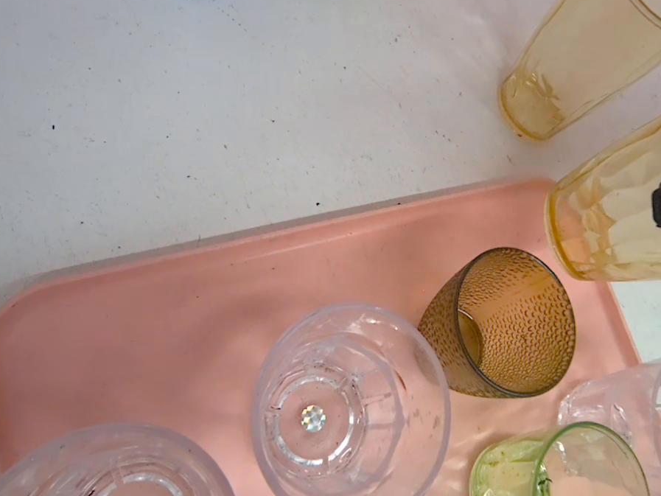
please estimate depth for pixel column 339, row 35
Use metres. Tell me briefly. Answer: The z-distance from the camera to pixel column 339, row 35 is 0.376 meters.
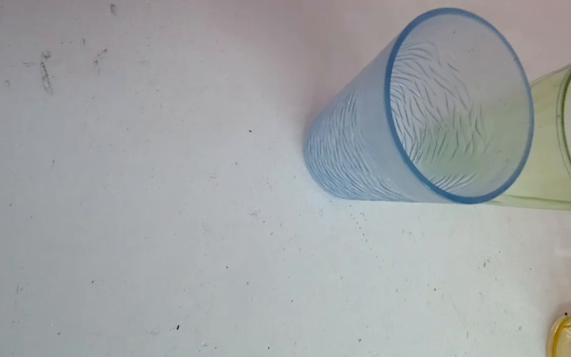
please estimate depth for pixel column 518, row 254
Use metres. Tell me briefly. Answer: The z-distance from the camera to pixel column 518, row 254 is 0.345 meters.
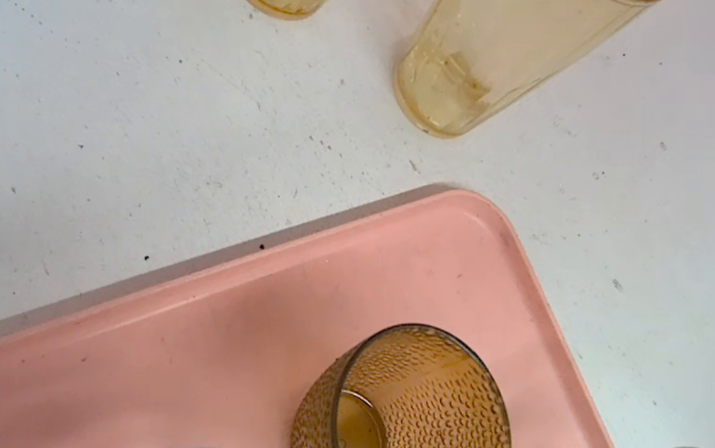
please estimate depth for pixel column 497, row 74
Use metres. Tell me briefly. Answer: The z-distance from the camera to pixel column 497, row 74 is 0.323 meters.
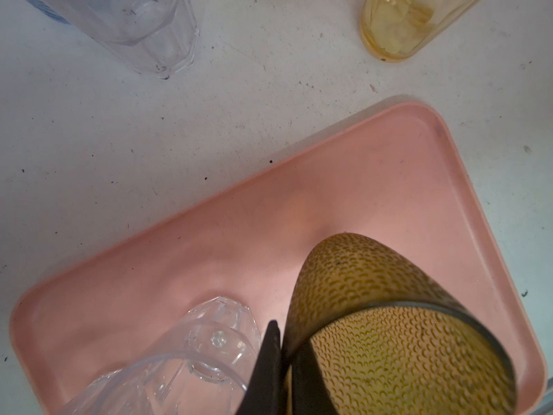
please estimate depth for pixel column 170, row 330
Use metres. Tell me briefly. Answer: The z-distance from the camera to pixel column 170, row 330 is 0.193 meters.
